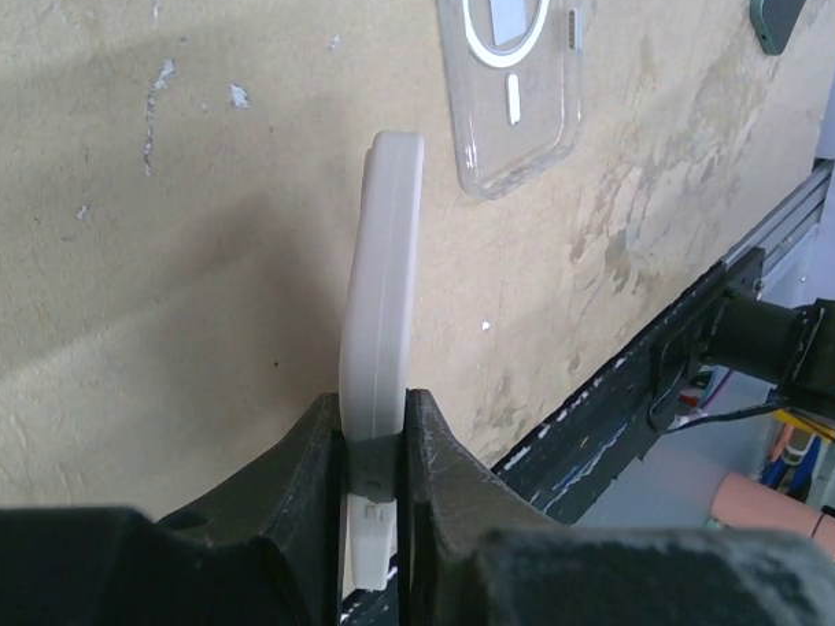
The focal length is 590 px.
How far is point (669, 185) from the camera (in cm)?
38.8
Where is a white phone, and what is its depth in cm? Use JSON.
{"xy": [381, 284], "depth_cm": 10.7}
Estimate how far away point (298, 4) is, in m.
0.171
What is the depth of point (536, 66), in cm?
25.4
